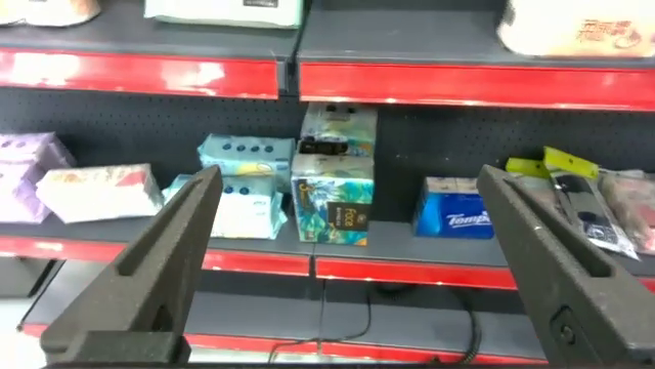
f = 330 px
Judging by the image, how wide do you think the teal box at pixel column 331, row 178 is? 13.2 centimetres
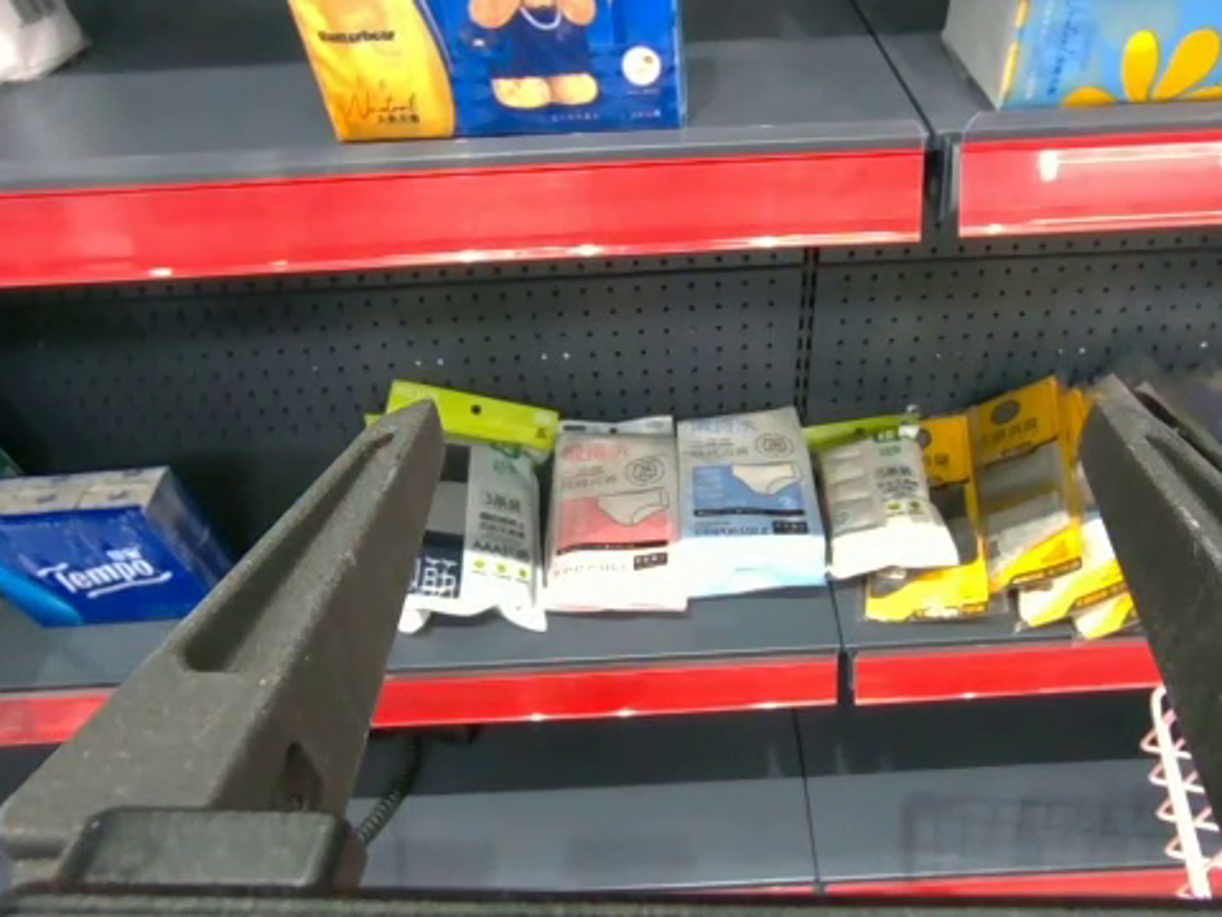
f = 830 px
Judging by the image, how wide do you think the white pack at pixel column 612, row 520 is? 11.1 centimetres
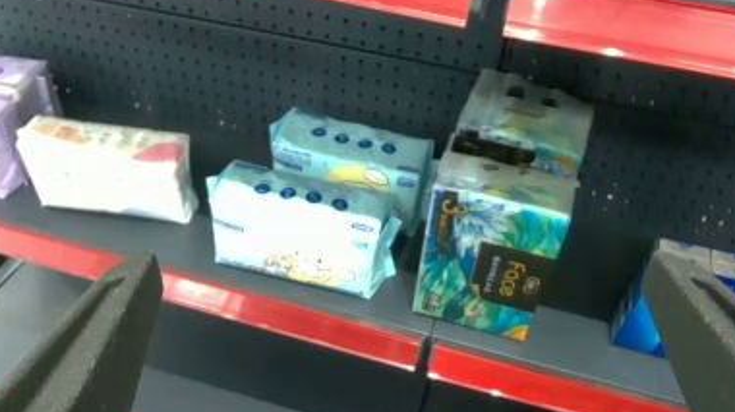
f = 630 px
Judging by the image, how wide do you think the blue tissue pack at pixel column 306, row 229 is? 11.6 centimetres
